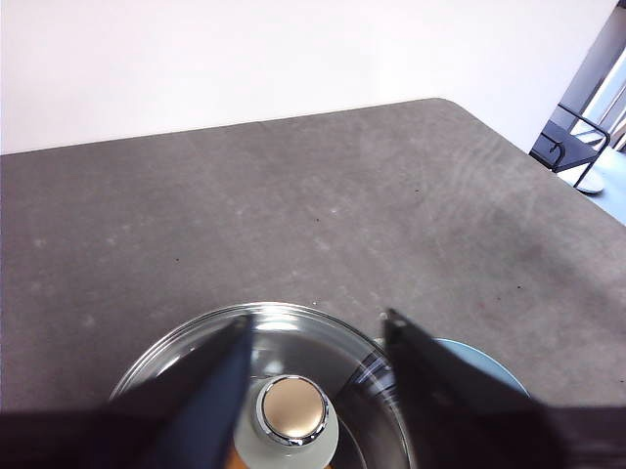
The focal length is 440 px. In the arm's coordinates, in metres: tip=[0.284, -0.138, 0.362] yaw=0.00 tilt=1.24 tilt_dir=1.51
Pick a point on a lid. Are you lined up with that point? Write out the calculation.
Lid: pixel (285, 342)
Spot straight below the gripper: below the image
Offset right in the image ≈ 0.011 m
Offset up in the image ≈ 0.161 m
Image right, in the arm's axes = (cos(yaw), sin(yaw)) = (cos(0.00), sin(0.00)) = (1.000, 0.000)
Image up, in the arm's axes = (-sin(yaw), cos(yaw)) = (0.000, 1.000)
Move = offset right × image right + offset up × image up = 0.011 × (1.000, 0.000) + 0.161 × (0.000, 1.000) = (0.011, 0.161) m
New position = tip + move = (0.284, -0.138) + (0.011, 0.161) = (0.295, 0.023) m
Distance to move = √(0.011² + 0.161²) = 0.161 m
Lined up (within 0.02 m)? 0.161 ≥ 0.02, so no
